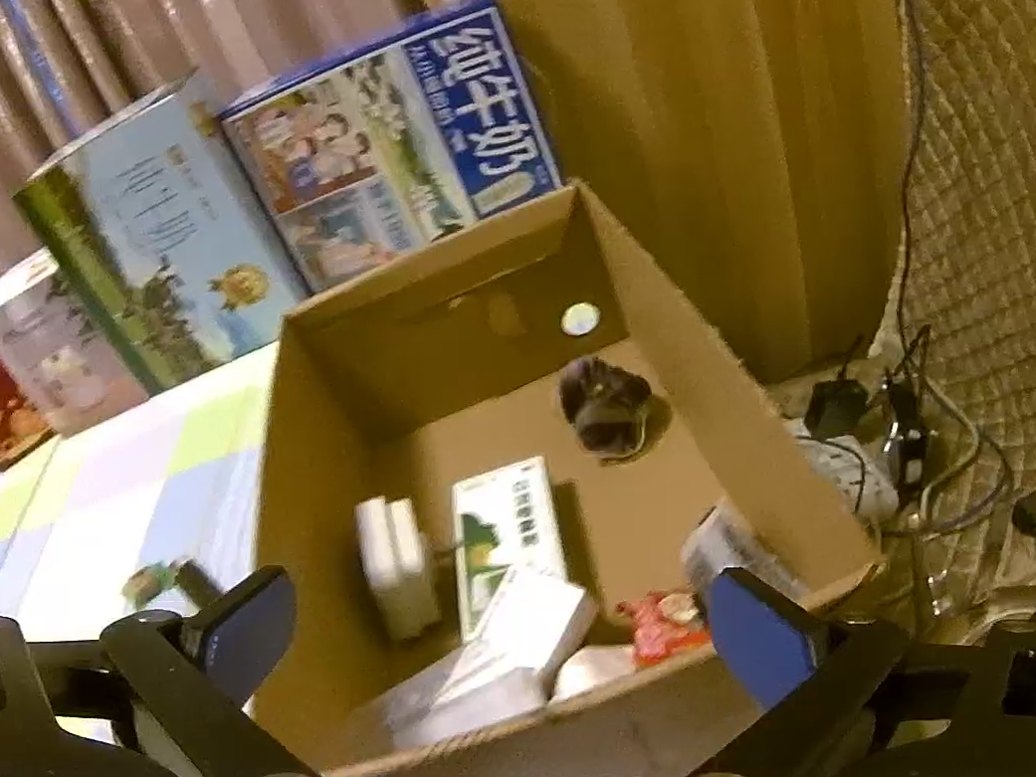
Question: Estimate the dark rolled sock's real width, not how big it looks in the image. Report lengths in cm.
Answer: 5.5 centimetres

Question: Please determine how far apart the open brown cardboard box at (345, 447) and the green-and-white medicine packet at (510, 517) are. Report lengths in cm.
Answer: 13.8 centimetres

